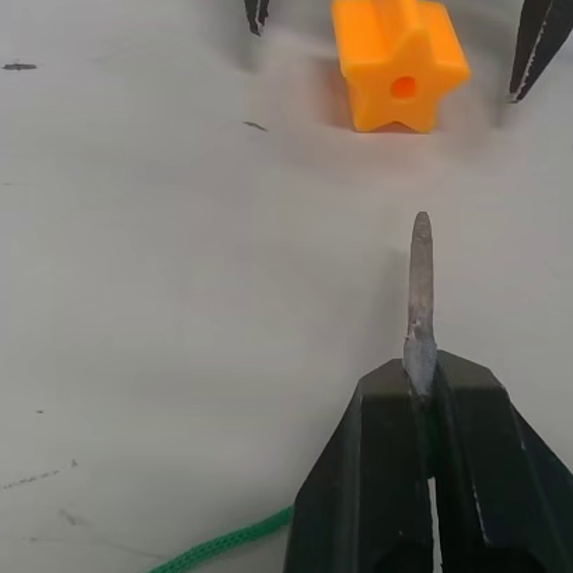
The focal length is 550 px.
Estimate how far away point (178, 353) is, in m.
0.114
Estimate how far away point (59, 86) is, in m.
0.143
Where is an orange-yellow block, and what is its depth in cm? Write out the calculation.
Position in the image: (402, 58)
Endpoints: (342, 73), (459, 46)
Span in the image = sqrt((459 - 342)^2 + (73 - 46)^2) = 120 px
Real span: about 3.2 cm
Distance from the camera = focal length * real span / span in the image = 550 * 3.2 / 120 = 14.7 cm
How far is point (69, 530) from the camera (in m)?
0.097
